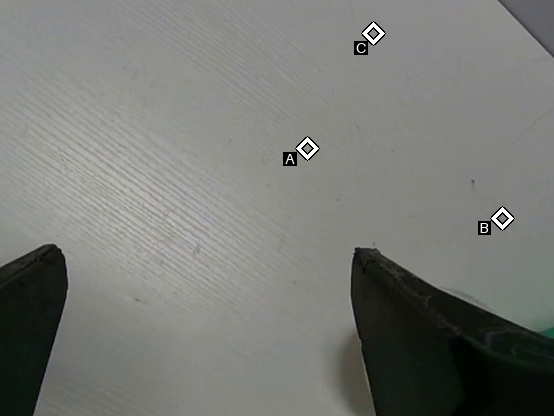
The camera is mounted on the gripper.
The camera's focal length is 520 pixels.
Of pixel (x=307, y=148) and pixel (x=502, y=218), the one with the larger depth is pixel (x=502, y=218).
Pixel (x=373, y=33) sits 42.9 centimetres from the camera.
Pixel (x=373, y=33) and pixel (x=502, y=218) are 20.2 centimetres apart.
